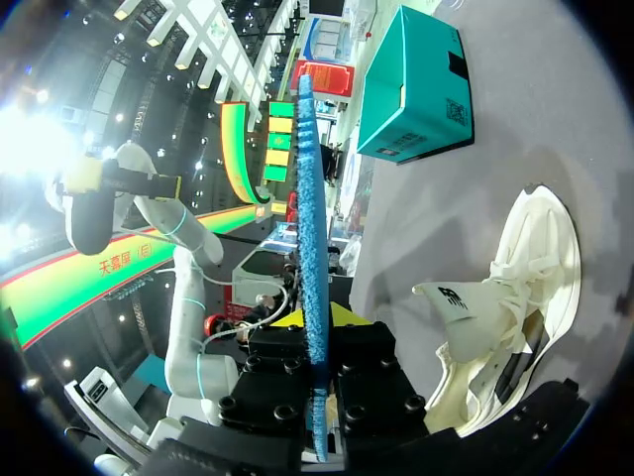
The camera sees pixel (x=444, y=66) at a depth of 24.1 cm.
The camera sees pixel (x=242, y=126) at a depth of 650.4 cm.
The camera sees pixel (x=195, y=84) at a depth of 448.6 cm.
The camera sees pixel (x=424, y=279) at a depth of 39.0 cm.
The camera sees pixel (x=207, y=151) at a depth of 619.1 cm.
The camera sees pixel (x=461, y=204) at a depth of 30.3 cm.
